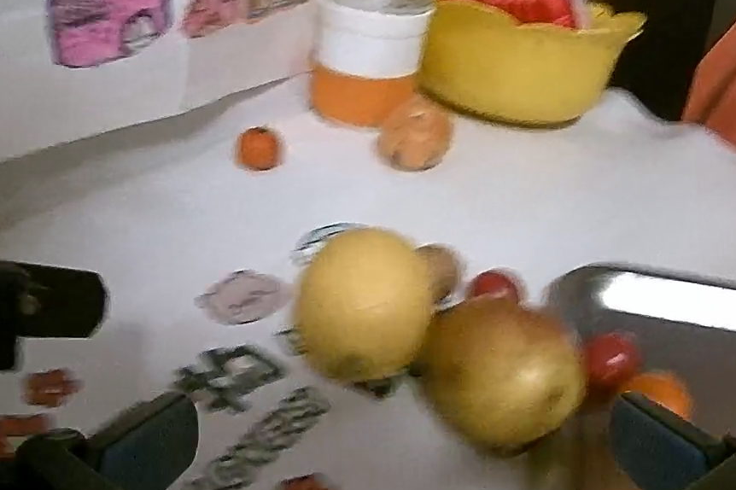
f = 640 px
**If the small orange located at column 674, row 388 were pushed sideways until it fit snugly against the tan round fruit located at column 365, row 296, which way would it travel in the photo, right or left? Format: JSON**
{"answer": "left"}

**If this photo were flipped top-to-bottom, on which side of centre would the small orange located at column 674, row 388 be: right or left? Format: JSON**
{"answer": "right"}

**When the tan round fruit located at column 365, row 296 and the red cherry tomato located at column 611, row 354 are slid together sideways, which edge of the tan round fruit located at column 365, row 296 makes contact, left or right? Format: JSON**
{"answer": "right"}

